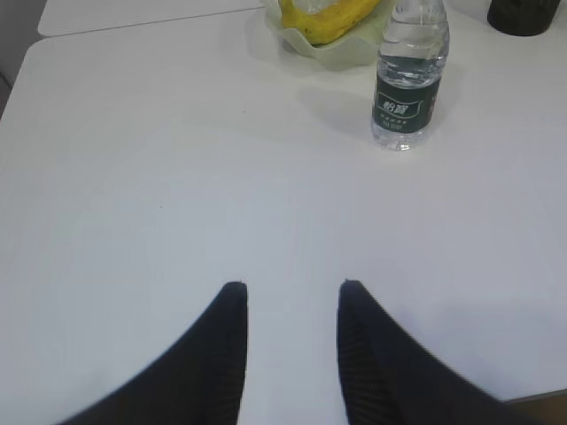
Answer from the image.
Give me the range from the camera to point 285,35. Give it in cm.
around 52.9 cm

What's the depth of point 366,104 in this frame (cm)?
around 50.4 cm

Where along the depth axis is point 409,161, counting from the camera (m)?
around 0.443 m

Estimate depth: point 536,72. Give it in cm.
around 51.7 cm

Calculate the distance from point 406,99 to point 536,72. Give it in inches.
around 8.7 in

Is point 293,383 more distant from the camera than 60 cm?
no

